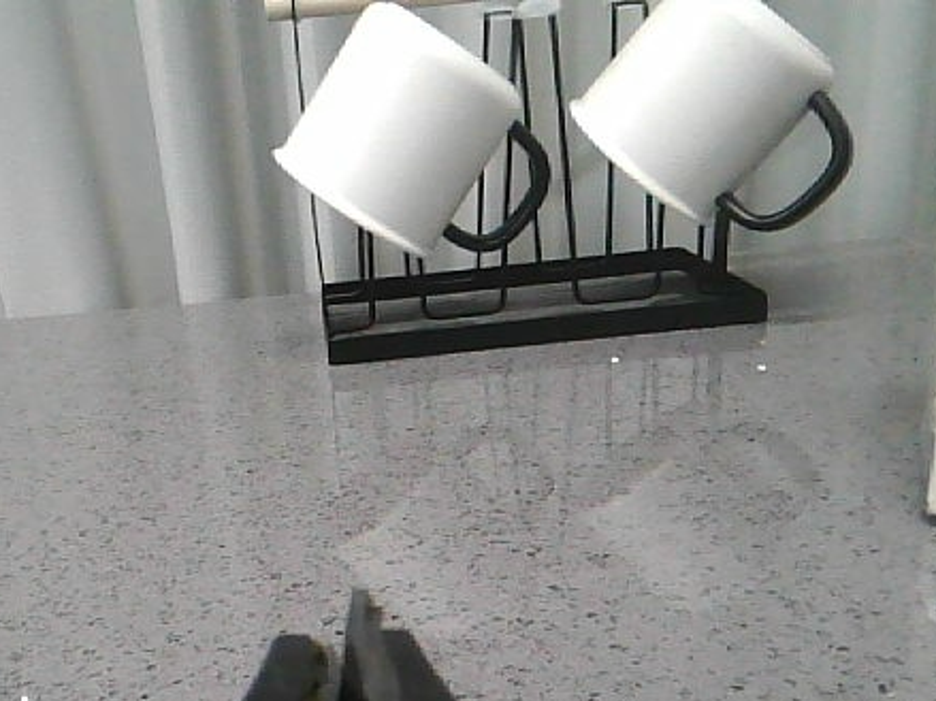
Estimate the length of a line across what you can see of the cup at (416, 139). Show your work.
Physical size ~ 12.4 cm
Opposite edges: (324, 78), (531, 216)
Apparent size = sqrt((531 - 324)**2 + (216 - 78)**2) = 249 px
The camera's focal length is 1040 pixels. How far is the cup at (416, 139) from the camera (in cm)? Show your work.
Distance = focal length * physical size / apparent size = 1040 * 12.4 / 249 = 51.8 cm
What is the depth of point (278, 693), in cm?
10.4
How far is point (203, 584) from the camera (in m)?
0.339
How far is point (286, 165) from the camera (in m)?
0.495
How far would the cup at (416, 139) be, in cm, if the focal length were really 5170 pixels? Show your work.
Distance = focal length * physical size / apparent size = 5170 * 12.4 / 249 = 257.5 cm
